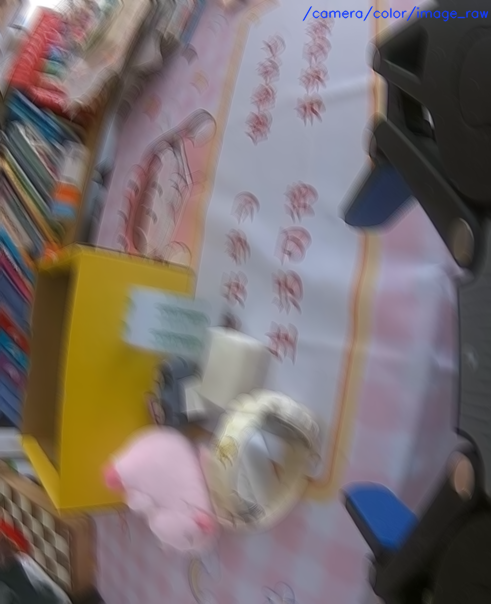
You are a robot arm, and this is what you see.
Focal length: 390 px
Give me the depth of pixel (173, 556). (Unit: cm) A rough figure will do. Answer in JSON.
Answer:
{"value_cm": 35}
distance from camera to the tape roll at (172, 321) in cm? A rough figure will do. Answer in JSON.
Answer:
{"value_cm": 29}
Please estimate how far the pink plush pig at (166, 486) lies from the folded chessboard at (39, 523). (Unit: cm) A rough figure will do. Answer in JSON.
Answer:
{"value_cm": 41}
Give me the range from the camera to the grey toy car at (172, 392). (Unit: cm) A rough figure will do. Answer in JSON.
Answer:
{"value_cm": 33}
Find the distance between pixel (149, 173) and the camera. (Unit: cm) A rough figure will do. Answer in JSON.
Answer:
{"value_cm": 53}
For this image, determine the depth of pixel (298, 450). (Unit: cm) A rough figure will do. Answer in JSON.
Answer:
{"value_cm": 24}
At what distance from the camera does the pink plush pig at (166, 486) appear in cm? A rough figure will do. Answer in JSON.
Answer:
{"value_cm": 28}
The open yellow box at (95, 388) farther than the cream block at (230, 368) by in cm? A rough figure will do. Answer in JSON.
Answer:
{"value_cm": 4}
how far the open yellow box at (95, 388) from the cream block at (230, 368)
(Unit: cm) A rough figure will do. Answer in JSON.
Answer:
{"value_cm": 13}
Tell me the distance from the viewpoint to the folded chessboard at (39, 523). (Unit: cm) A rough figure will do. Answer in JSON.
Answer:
{"value_cm": 50}
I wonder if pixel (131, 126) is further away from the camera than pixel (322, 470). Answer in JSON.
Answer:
{"value": true}
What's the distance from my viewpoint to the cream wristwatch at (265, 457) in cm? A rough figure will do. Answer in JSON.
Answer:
{"value_cm": 22}
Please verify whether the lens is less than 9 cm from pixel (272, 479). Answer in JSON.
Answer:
{"value": false}
